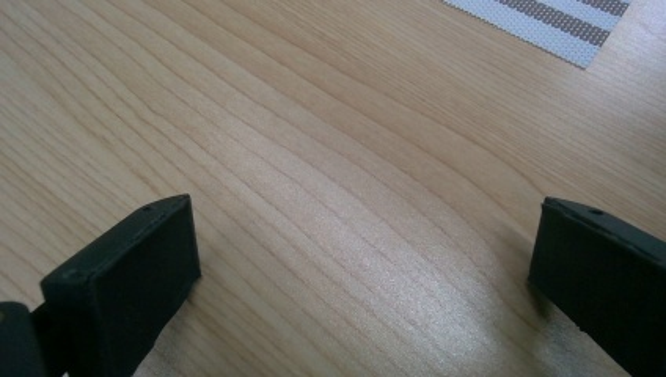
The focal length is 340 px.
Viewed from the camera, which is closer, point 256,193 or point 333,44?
point 256,193

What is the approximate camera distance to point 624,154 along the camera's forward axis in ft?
0.373

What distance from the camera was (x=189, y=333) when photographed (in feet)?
0.300

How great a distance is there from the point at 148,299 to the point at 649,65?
0.606ft

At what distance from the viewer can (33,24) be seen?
14.3 cm

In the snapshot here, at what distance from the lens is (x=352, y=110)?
12.3 cm

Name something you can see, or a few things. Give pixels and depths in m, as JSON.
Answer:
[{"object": "placemat", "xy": [550, 19], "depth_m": 0.143}]

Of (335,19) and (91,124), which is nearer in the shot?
(91,124)

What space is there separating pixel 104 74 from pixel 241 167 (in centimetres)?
7.1

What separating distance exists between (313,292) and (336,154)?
0.149ft

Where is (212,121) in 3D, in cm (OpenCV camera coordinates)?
(-4.2, -2.3, 12.1)

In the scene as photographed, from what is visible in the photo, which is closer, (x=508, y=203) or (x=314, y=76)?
(x=508, y=203)

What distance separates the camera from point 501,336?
91 mm

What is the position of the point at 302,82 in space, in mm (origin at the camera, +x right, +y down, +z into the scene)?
(-11, -40, 128)

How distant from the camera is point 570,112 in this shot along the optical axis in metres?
0.122

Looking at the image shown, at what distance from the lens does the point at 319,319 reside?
9.3 centimetres

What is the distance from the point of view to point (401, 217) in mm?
105

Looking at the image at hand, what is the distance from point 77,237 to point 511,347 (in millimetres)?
128
